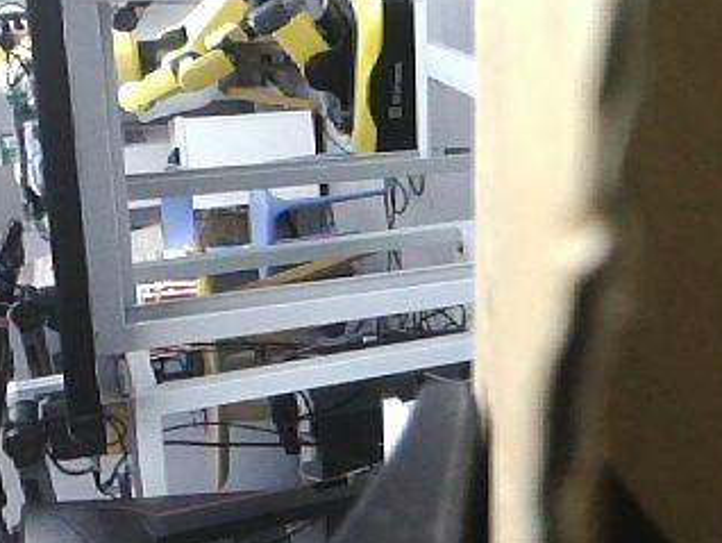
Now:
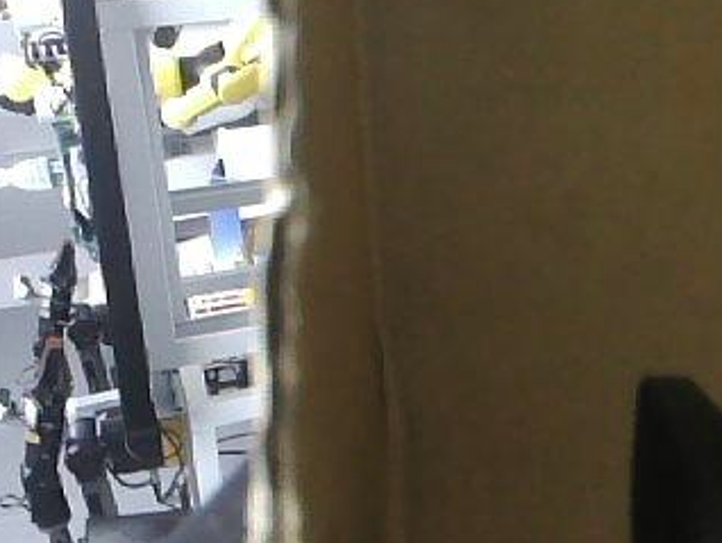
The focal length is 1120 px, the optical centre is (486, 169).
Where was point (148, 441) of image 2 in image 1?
[91, 427]
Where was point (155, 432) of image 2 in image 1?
[98, 418]
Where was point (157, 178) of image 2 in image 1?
[114, 159]
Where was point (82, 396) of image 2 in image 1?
[24, 379]
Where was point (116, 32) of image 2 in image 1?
[79, 5]
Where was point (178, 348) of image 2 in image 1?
[127, 333]
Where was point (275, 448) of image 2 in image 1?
on the gripper
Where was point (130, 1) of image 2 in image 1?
out of view
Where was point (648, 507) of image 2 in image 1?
on the gripper
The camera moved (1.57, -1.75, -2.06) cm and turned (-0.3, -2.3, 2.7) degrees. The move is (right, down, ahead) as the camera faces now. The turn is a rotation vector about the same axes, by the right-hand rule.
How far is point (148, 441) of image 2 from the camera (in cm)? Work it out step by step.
In image 1: (91, 427)
Lens distortion: small
With the camera's turn undone = (91, 427) rotated by (0.3, 2.3, -2.7) degrees = (154, 435)
Disparity in x = 154 − 148 = 6 px, too small to triangulate
Depth by eye ≈ 198.2 cm
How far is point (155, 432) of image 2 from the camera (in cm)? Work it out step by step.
In image 1: (98, 418)
Lens distortion: small
With the camera's turn undone = (98, 418) rotated by (0.3, 2.3, -2.7) degrees = (160, 425)
Disparity in y = 425 − 432 = -7 px, too small to triangulate
Depth by eye ≈ 198.9 cm
